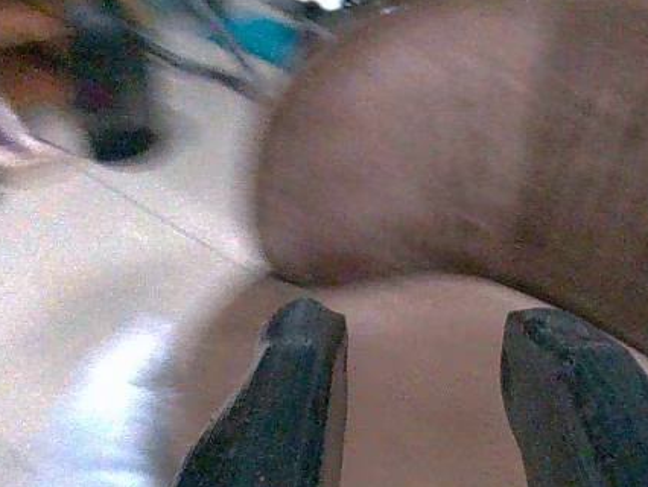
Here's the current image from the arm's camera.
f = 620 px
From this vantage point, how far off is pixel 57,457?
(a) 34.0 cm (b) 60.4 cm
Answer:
b
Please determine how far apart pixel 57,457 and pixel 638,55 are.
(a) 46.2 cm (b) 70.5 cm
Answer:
b
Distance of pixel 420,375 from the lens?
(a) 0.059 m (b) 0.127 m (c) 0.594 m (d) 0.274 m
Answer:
c
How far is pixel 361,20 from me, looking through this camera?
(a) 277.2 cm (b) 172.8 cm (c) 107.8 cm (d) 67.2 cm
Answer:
d
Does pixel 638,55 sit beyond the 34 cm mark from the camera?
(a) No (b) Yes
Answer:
b
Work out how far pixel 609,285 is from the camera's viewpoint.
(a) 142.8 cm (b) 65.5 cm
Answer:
b
